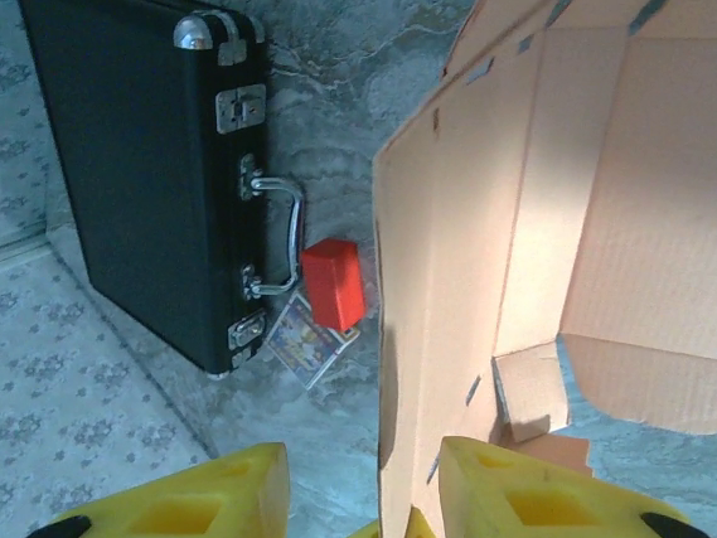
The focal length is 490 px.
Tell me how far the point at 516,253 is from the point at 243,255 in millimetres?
232

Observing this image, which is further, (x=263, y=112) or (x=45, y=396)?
(x=45, y=396)

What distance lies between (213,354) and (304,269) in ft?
0.43

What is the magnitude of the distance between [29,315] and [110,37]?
0.55 m

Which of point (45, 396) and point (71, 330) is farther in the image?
point (71, 330)

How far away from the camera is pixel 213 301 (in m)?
0.39

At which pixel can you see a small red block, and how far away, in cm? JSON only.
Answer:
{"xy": [334, 284], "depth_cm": 34.4}

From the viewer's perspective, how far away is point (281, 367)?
48.7 cm

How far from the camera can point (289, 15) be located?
30.9 cm

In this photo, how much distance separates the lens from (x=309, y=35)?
0.31 meters

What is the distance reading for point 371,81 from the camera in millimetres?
293

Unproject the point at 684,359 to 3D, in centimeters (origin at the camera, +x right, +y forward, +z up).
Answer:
(15.9, 23.6, -4.4)

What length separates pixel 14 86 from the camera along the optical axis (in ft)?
1.72

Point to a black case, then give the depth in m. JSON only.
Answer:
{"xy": [131, 151], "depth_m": 0.359}

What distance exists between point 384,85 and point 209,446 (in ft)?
1.93

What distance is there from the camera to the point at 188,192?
0.34m

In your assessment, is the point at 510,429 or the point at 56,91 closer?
the point at 510,429

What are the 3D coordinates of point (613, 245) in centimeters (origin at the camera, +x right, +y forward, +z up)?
(11.8, 22.7, 1.1)

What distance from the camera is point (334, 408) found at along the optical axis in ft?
1.51
